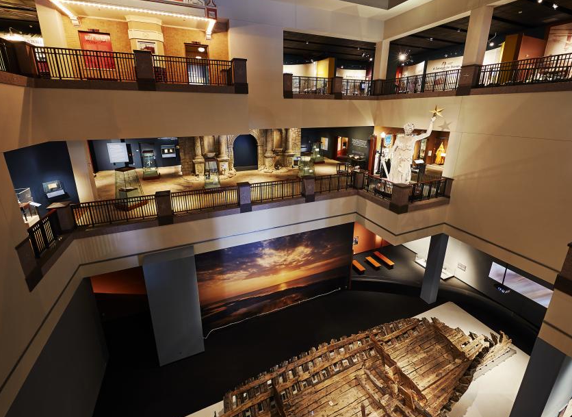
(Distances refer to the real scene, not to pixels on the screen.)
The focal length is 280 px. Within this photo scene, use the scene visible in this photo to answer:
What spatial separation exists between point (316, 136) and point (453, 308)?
1382 centimetres

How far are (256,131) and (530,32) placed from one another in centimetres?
1424

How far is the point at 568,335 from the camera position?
5.48 meters

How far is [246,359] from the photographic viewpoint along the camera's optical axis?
9808mm

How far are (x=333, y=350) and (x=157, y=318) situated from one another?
560 centimetres

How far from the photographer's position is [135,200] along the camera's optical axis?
8749 millimetres

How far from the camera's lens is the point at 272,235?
1049 centimetres

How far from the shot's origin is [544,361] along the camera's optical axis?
6.08 meters

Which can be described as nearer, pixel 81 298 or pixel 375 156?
pixel 81 298

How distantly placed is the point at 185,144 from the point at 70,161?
533cm

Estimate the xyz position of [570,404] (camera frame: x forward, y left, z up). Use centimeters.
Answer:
(806, -818, -563)

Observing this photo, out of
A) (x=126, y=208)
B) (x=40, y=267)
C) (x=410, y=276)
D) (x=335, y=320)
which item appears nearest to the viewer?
(x=40, y=267)

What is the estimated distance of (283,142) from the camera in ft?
53.1

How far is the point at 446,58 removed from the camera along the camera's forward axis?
58.7 feet

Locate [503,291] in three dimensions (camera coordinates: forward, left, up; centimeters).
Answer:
(1182, -914, -349)

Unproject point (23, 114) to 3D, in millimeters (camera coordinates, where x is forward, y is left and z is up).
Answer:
(6328, 5952, 2137)

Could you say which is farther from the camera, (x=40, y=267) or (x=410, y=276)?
(x=410, y=276)

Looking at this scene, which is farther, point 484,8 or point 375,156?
point 375,156

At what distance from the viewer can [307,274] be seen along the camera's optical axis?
40.9ft

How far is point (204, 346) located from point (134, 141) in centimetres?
1089

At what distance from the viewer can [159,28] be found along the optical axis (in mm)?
10810

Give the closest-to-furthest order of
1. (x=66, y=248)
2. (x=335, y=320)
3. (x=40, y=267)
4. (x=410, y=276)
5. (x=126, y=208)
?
(x=40, y=267), (x=66, y=248), (x=126, y=208), (x=335, y=320), (x=410, y=276)

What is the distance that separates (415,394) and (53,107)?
1136cm
